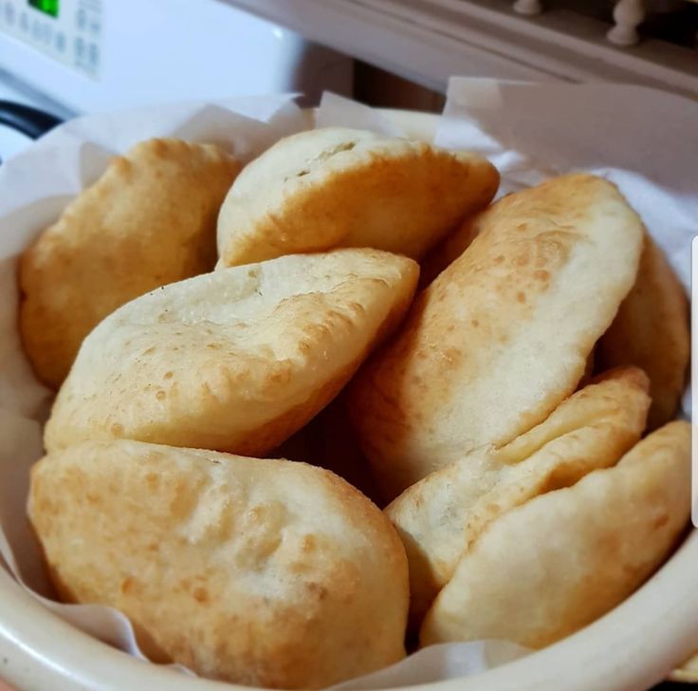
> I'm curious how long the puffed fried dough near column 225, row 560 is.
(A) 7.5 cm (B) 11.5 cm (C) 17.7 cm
B
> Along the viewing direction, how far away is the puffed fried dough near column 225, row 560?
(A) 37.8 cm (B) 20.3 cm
A
